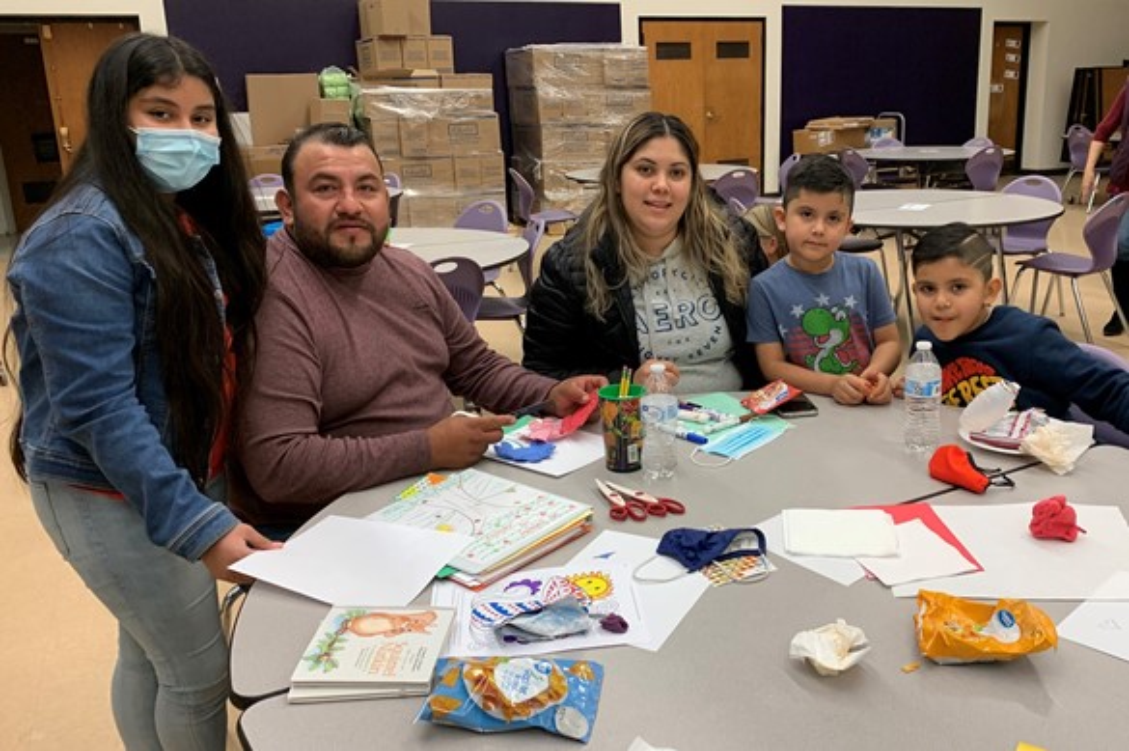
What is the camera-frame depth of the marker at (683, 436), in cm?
188.0
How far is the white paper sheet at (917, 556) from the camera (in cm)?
136.3
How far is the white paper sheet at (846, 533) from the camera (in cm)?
144.8
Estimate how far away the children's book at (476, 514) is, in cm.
155.6
